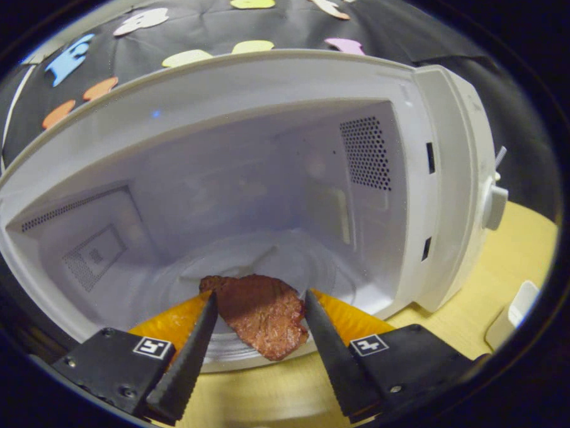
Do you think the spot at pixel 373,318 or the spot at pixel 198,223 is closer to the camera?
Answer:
spot at pixel 373,318
